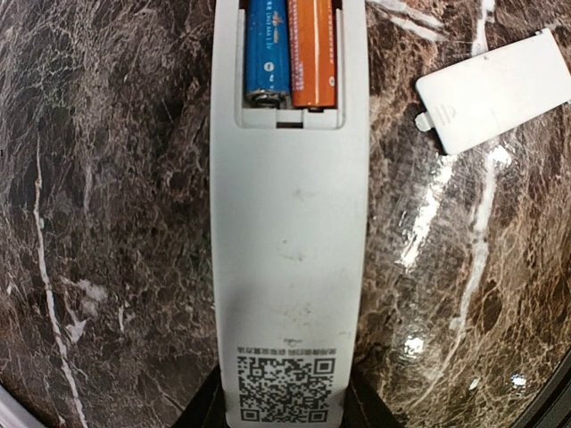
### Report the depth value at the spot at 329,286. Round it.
Approx. 0.07 metres

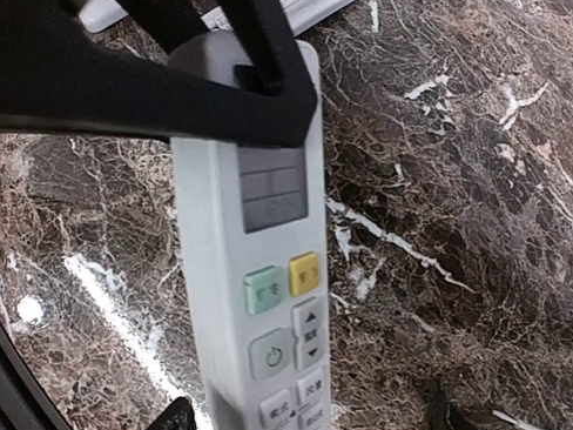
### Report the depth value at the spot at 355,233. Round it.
Approx. 0.23 metres

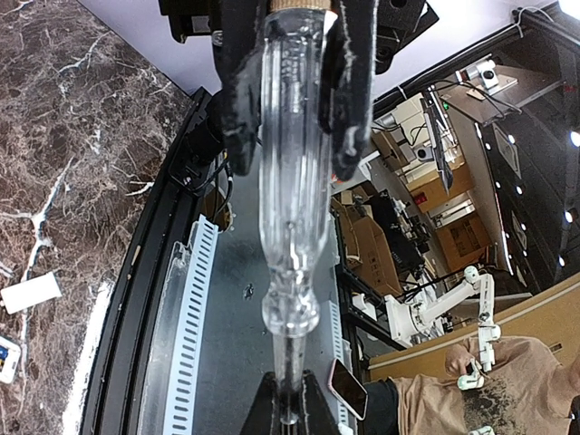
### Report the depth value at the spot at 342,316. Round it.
Approx. 0.70 metres

